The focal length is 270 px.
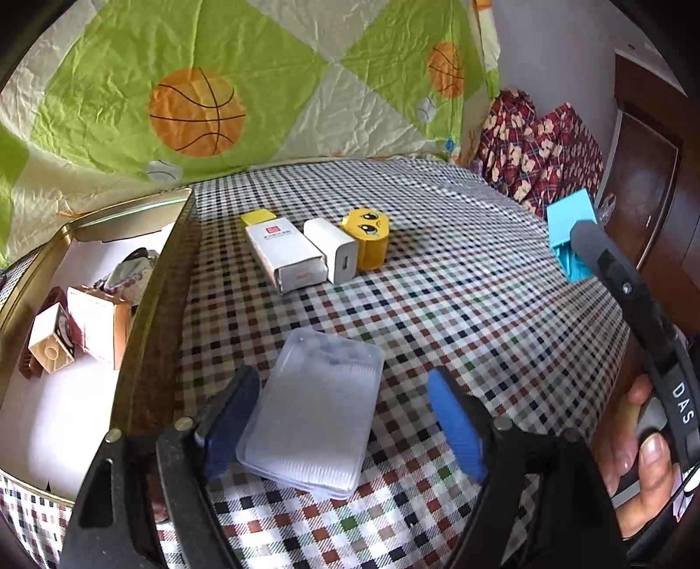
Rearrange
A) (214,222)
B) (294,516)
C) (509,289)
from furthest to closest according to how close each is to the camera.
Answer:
1. (214,222)
2. (509,289)
3. (294,516)

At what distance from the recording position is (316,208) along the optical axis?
12.39 inches

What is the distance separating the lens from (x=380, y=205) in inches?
13.09

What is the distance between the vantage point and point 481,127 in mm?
612

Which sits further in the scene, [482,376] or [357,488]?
[482,376]

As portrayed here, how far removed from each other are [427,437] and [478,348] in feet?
0.262

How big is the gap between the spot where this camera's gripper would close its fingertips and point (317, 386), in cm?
1.7

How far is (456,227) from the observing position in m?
0.313

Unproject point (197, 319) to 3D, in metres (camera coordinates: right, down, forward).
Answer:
(-0.102, 0.015, 0.169)

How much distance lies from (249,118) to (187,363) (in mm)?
385

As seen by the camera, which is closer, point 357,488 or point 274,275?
point 357,488

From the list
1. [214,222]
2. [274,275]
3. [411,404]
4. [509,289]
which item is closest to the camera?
[411,404]

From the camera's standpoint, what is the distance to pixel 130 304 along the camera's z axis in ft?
0.411

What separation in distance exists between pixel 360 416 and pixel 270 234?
15.7cm

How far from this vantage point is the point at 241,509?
0.284ft

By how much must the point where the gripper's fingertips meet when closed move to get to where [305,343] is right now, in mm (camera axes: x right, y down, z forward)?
(-21, -9, 23)

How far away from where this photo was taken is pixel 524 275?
0.246m

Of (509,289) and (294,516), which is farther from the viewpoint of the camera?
(509,289)

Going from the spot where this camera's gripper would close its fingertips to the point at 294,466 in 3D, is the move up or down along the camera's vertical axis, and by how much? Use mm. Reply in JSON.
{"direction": "down", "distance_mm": 40}

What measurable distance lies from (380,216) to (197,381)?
0.204m

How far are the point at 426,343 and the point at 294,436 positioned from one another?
10.4 centimetres

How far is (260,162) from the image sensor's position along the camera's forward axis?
410 mm

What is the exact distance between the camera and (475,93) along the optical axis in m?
0.520

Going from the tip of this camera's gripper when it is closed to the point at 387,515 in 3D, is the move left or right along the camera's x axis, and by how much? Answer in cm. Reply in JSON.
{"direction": "right", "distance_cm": 2.1}

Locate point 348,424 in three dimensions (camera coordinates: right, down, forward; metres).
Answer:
(0.003, 0.061, 0.120)

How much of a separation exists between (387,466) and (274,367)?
7.9cm

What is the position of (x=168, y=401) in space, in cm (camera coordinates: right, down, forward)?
(-9.4, 5.5, 11.5)
